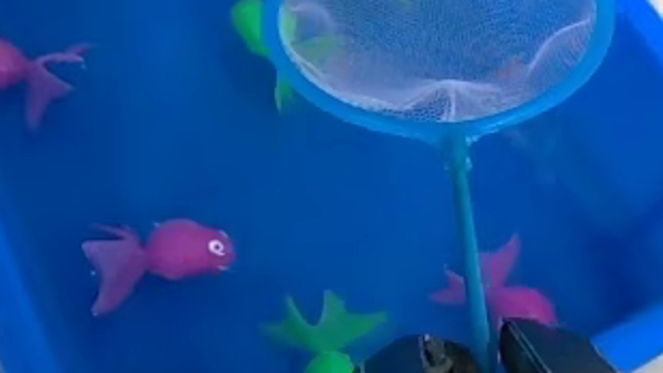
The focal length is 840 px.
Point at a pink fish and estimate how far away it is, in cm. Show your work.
Pixel: (183, 249)
Endpoints: (96, 272), (215, 229)
Size in the image = √((215 − 96)² + (272 − 229)²) = 127 px
Actual size ≈ 3.6 cm
Distance = focal length × actual size / size in the image = 840 × 3.6 / 127 = 23.8 cm
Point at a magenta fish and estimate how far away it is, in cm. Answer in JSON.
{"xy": [511, 303], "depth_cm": 26.5}
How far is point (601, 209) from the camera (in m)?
0.290
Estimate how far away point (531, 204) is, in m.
0.285
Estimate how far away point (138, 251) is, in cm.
24.2
